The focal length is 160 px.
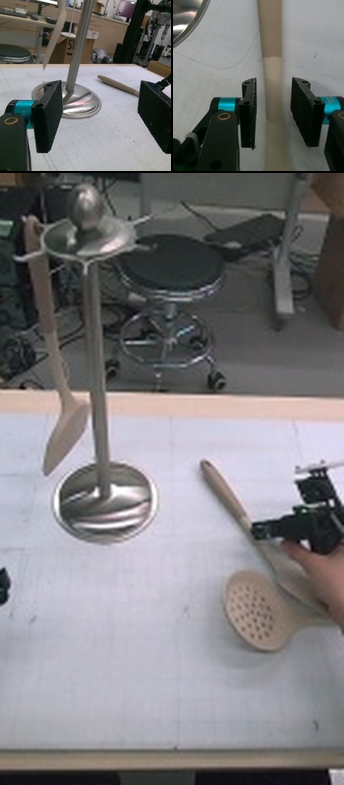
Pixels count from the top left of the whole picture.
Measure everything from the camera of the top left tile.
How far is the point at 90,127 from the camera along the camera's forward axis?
26.6cm

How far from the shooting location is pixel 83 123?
10.68 inches

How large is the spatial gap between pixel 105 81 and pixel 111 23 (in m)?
2.967

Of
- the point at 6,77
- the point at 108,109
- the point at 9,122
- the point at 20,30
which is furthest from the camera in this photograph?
the point at 20,30

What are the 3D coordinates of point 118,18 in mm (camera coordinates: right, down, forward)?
(752, -1526, 3489)

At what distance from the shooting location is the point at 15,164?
0.152 feet

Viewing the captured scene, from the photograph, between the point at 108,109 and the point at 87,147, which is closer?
the point at 87,147

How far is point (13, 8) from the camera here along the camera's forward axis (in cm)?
185.0

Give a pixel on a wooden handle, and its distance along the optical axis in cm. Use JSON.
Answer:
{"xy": [118, 85], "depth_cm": 44.0}

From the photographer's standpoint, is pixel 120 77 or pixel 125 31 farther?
pixel 125 31

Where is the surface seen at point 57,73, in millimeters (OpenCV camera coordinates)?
(-82, -36, 451)

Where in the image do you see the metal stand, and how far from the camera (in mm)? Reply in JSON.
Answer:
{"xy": [73, 96], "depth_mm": 328}

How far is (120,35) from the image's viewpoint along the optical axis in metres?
3.352

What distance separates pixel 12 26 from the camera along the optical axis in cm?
217.0

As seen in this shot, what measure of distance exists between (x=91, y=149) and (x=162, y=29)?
3.950 meters

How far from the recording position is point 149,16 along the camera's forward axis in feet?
10.868

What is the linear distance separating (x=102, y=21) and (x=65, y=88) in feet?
9.688

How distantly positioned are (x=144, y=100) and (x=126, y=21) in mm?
3785

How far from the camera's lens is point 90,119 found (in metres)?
0.288
